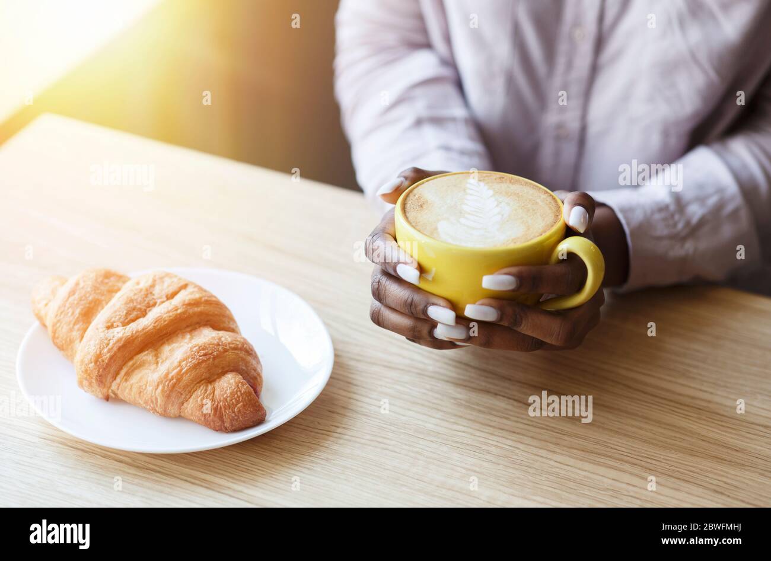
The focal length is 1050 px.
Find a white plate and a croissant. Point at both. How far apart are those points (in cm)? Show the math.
White plate: at (150, 432), depth: about 61.6 cm
Croissant: at (155, 345), depth: about 64.0 cm
Difference in the image plane: about 4.9 cm
Depth difference = 64.0 - 61.6 = 2.4 cm
Total distance = sqrt(difference in the image plane^2 + depth difference^2) = sqrt(4.9^2 + 2.4^2) = 5.5 cm
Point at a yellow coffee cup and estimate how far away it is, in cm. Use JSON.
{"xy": [481, 262], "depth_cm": 60.0}
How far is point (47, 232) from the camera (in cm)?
81.7
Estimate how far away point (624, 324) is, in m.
0.759
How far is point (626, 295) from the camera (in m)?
0.796
